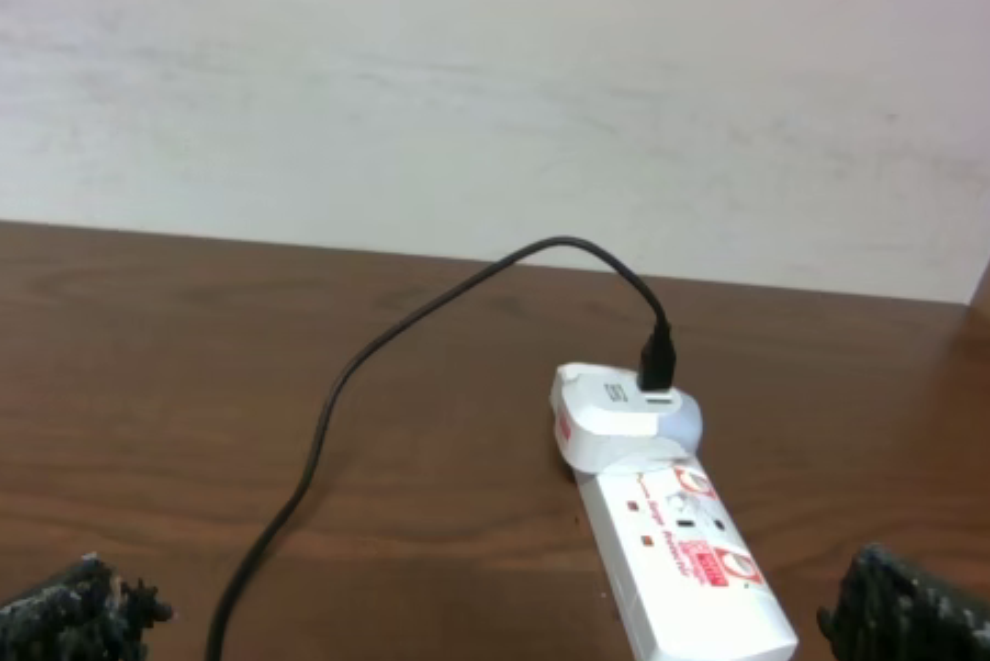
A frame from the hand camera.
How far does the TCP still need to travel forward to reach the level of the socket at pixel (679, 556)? 17.5 centimetres.
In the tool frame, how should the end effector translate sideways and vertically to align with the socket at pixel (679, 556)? Right: 9.3 centimetres, down: 13.2 centimetres.
